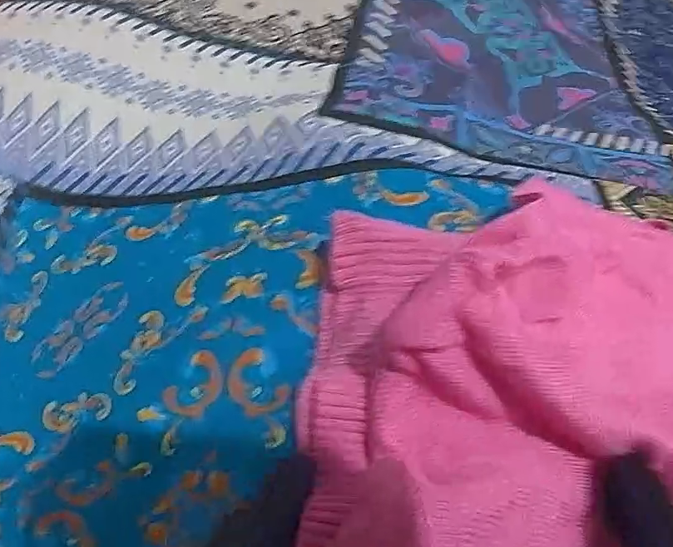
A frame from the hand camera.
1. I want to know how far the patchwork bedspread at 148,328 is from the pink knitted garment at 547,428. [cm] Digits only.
12.9
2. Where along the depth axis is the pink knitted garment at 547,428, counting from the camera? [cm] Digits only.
10.3
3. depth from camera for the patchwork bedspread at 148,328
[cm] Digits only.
16.6
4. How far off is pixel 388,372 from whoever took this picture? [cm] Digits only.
12.1
